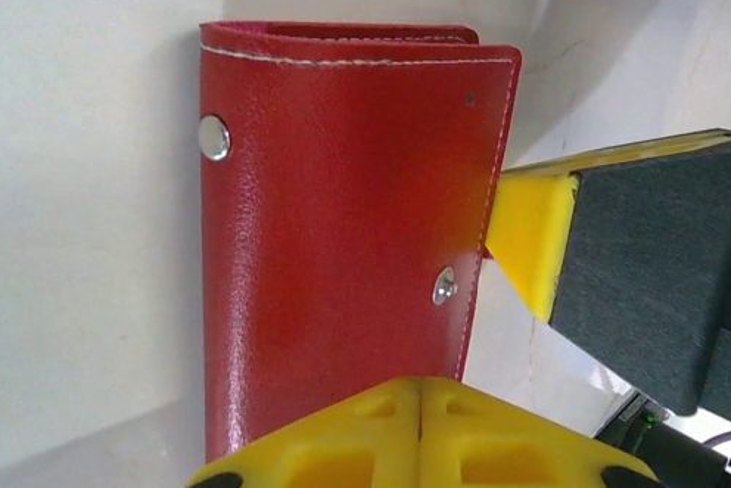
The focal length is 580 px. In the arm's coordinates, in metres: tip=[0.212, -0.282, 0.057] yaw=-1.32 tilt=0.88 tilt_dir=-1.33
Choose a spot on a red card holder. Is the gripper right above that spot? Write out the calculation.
Red card holder: at (354, 145)
Going straight down, the gripper lands at: (314, 341)
Gap right in the picture ≈ 0.010 m
Gap up in the picture ≈ 0.037 m
Picture right, in the arm's axes = (cos(yaw), sin(yaw)) = (cos(-1.32), sin(-1.32)) = (0.248, -0.969)
Picture up, in the arm's axes = (-sin(yaw), cos(yaw)) = (0.969, 0.248)
Move = gap right * picture right + gap up * picture up = 0.010 * (0.248, -0.969) + 0.037 * (0.969, 0.248) = (0.038, -0.001) m
Goal = tip + move = (0.212, -0.282) + (0.038, -0.001) = (0.250, -0.283) m
Length of the move = sqrt(0.038^2 + (-0.001)^2) = 0.038 m
Lined up (within 0.02 m)? 0.038 >= 0.02, so no
